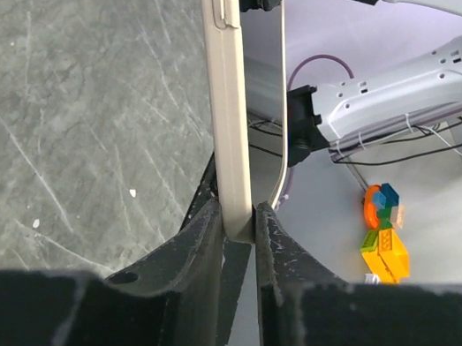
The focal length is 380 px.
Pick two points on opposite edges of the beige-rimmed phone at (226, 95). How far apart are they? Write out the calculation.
Actual size ≈ 1.0 cm
Edges: (210, 96), (245, 94)
Size in the image = √((245 - 210)² + (96 - 94)²) = 35 px
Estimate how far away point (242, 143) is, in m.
0.121
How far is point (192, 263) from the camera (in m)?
0.085
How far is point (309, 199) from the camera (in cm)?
72.8
